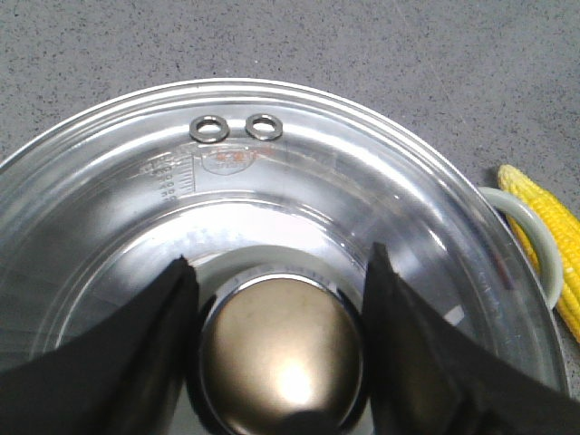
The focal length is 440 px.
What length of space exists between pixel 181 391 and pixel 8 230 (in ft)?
0.351

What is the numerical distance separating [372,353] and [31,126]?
314 mm

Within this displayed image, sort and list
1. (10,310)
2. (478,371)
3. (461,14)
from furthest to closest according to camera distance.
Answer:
(461,14)
(10,310)
(478,371)

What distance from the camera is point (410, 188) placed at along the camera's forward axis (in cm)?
21.1

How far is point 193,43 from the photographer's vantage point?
1.250 feet

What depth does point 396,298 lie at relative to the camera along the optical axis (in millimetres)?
99

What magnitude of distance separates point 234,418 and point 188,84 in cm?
14.5

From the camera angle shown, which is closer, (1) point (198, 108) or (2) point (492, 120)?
(1) point (198, 108)

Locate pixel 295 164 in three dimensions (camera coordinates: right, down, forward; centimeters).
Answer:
(0.2, -1.6, 21.6)

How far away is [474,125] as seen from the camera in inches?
15.82

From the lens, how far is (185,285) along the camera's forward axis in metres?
0.105

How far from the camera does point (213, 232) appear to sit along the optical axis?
0.720 feet

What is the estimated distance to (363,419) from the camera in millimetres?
105

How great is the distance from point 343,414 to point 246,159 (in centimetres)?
13.6

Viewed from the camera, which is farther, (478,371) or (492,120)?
(492,120)

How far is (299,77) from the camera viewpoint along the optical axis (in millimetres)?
388

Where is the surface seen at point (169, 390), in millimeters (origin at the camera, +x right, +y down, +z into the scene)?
(-25, 41, 94)

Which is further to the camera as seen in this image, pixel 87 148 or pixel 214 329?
pixel 87 148

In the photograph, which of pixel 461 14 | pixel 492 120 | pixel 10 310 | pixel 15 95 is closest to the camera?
pixel 10 310

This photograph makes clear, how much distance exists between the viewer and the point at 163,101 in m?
0.193

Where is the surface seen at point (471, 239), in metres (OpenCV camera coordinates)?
(0.083, 0.019, 0.204)

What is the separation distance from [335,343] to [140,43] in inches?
13.42

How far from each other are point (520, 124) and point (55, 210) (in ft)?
1.284
